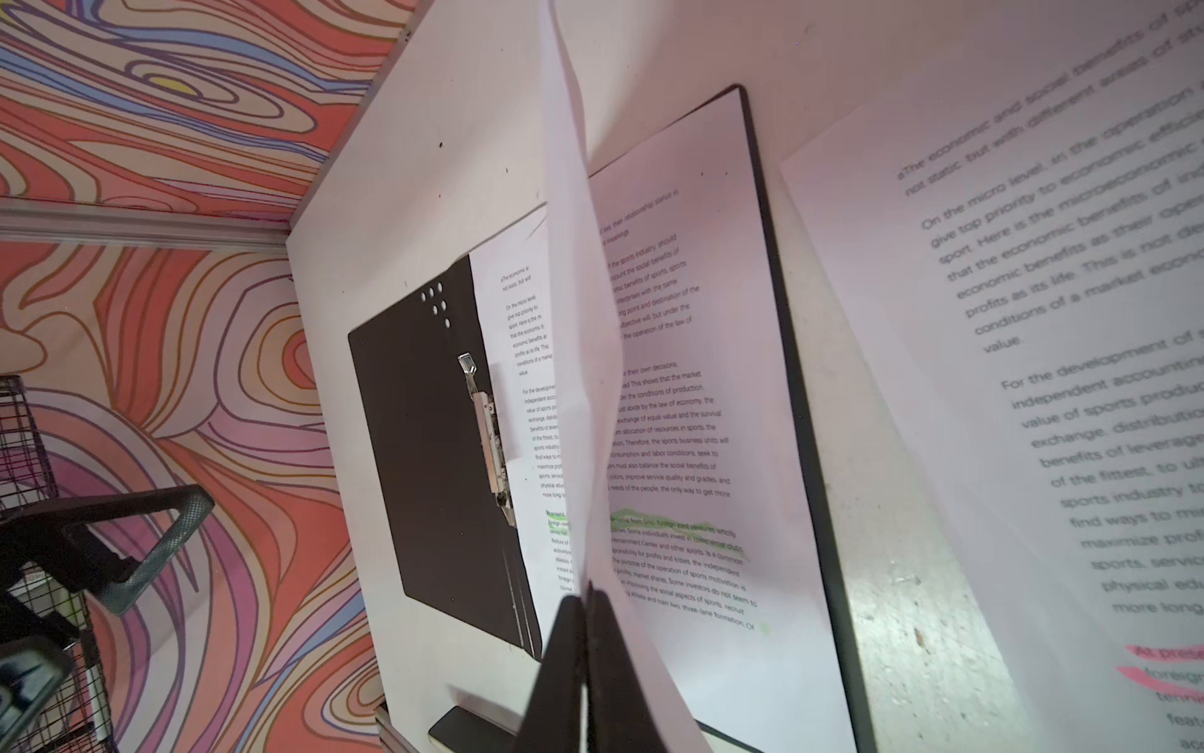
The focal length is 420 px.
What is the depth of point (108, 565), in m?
0.22
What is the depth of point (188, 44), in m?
0.35
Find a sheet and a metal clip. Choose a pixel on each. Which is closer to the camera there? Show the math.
Sheet: pixel (1001, 199), depth ≈ 13.6 cm
Metal clip: pixel (483, 401), depth ≈ 31.2 cm
Depths: 13.6 < 31.2
Closer to the camera: sheet
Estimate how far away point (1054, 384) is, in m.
0.13
